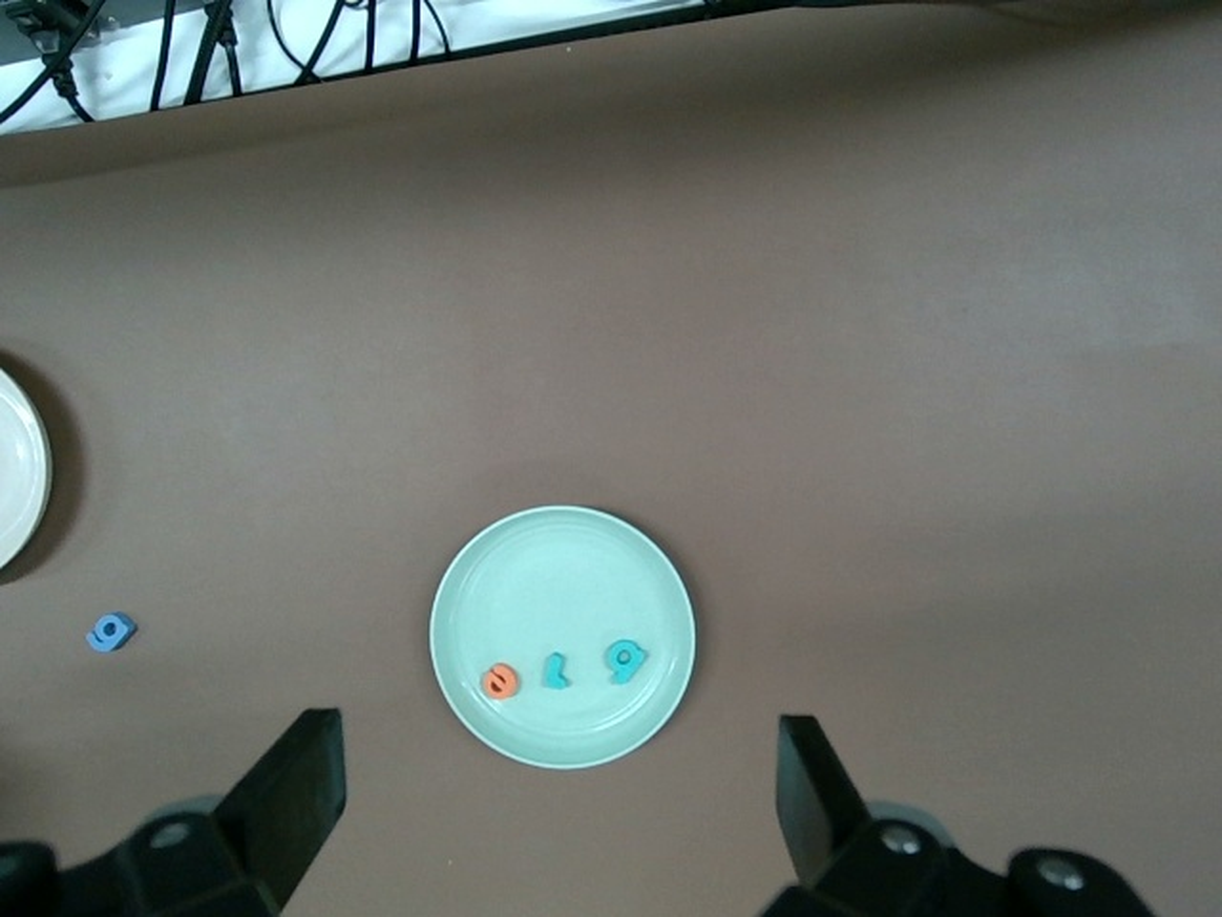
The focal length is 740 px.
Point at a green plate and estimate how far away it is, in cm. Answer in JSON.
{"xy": [562, 597], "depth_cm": 57.1}
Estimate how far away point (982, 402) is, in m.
0.55
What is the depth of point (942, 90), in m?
0.55
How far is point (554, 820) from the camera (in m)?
0.58
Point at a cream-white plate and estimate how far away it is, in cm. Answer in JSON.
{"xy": [23, 438], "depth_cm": 57.8}
